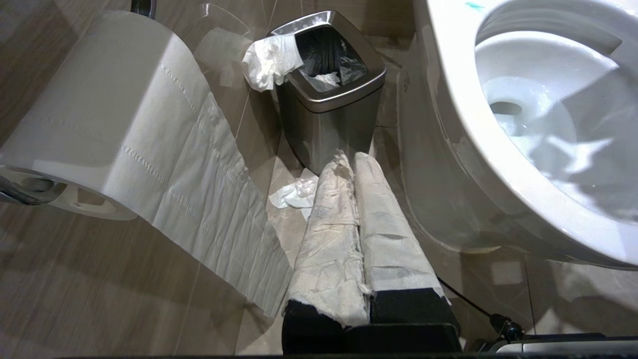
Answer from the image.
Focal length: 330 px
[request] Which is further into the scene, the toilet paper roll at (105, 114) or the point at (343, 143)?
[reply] The point at (343, 143) is further.
